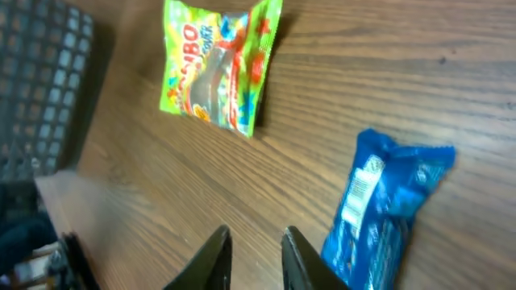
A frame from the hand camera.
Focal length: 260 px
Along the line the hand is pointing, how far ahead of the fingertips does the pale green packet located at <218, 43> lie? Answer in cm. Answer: 20.3 cm
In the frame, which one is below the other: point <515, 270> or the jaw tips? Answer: point <515, 270>
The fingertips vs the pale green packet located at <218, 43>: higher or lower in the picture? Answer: lower
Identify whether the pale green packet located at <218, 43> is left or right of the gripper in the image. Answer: left
